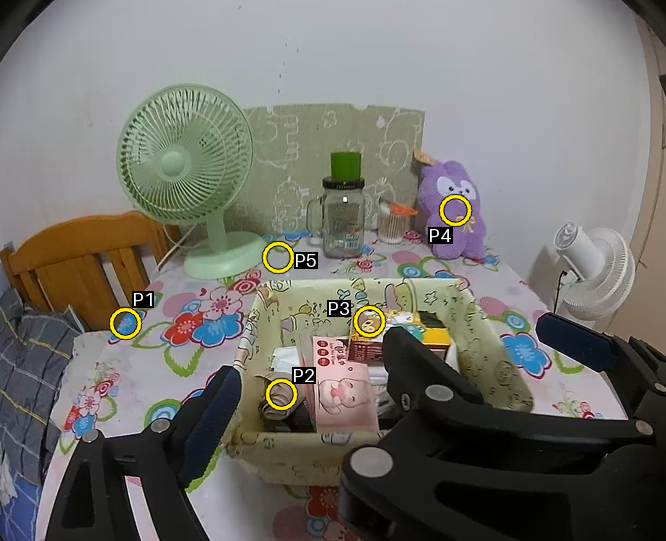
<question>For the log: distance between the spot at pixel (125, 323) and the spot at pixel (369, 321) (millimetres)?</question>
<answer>374 mm</answer>
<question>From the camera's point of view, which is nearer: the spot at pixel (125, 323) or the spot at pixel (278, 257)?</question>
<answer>The spot at pixel (125, 323)</answer>
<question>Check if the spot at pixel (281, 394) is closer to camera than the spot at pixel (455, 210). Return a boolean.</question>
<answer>True</answer>
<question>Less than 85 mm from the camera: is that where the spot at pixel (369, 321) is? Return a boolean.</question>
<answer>False</answer>
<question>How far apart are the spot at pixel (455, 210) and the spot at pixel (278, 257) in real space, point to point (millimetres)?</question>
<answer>344 mm</answer>
